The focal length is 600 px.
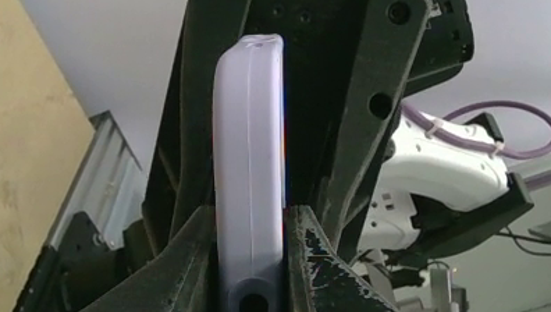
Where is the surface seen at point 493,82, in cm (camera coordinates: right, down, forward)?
(29.1, -9.8, 78.7)

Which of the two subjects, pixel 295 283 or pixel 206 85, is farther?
pixel 206 85

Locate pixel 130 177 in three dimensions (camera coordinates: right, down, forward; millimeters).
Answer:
(-192, 27, 801)

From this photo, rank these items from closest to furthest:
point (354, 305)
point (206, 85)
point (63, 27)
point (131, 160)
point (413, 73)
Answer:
point (354, 305) < point (206, 85) < point (413, 73) < point (63, 27) < point (131, 160)

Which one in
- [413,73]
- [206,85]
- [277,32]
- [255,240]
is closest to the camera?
[255,240]

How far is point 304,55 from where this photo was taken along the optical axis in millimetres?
210

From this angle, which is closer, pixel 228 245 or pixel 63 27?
pixel 228 245

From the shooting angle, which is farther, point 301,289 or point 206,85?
point 206,85

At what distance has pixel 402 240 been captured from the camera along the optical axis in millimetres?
548

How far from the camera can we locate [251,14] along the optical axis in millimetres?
206

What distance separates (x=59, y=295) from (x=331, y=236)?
44.4 centimetres

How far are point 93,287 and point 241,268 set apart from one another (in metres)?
0.48

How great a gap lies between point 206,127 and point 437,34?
15.2 cm

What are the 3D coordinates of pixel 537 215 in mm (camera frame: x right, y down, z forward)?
(390, 87, 884)

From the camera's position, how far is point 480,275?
10.086ft

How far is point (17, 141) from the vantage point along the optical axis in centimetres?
58.3

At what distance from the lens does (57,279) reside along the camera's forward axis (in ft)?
1.84

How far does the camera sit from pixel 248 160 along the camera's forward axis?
0.10 meters

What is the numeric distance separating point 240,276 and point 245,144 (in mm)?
23

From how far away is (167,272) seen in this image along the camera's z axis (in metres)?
0.10

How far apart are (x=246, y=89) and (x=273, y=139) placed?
1.0cm

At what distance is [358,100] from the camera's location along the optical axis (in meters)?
0.19

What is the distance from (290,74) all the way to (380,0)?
0.04 m
